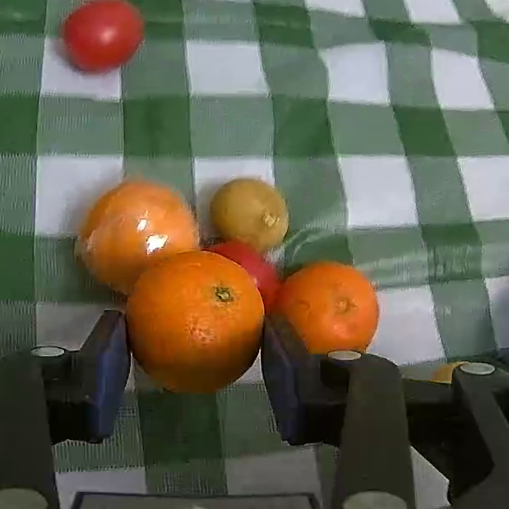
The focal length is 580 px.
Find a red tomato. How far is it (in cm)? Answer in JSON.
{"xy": [103, 32], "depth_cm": 19.9}
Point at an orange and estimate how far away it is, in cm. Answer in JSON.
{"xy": [195, 314], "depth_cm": 13.0}
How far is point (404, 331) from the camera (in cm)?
18.6
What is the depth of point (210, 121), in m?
0.209
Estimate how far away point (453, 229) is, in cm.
20.5
